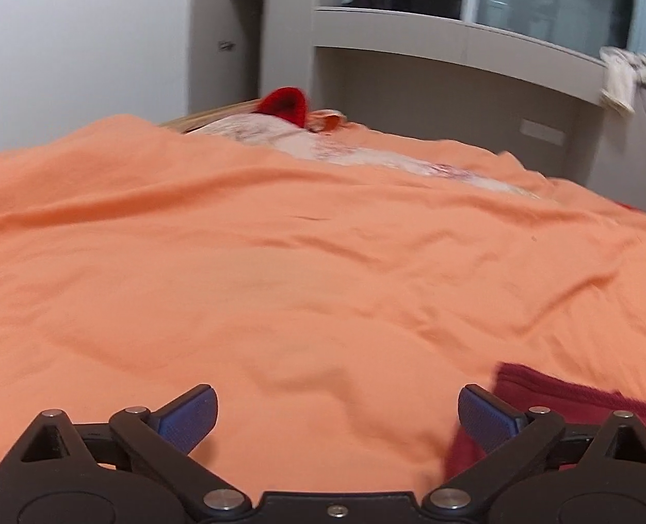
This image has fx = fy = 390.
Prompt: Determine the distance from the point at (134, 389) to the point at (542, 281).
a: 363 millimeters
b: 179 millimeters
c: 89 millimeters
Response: a

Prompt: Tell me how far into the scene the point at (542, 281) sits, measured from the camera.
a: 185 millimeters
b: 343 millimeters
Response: b

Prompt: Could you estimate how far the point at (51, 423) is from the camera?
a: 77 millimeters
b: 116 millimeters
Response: a

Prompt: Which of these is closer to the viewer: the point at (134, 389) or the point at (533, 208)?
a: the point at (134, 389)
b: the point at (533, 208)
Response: a

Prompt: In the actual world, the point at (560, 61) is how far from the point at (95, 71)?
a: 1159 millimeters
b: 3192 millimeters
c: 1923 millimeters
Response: c

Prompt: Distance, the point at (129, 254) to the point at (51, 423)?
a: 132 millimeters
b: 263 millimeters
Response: b

